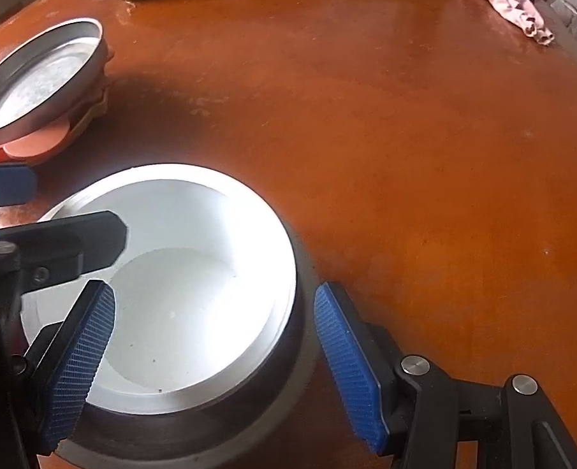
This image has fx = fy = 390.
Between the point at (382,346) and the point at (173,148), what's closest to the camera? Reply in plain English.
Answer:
The point at (382,346) is closest.
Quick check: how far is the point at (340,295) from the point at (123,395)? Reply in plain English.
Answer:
They're about 80 millimetres apart.
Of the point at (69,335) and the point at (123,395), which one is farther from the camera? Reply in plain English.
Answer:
The point at (123,395), it's more distant.
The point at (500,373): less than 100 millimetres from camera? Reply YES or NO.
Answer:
NO
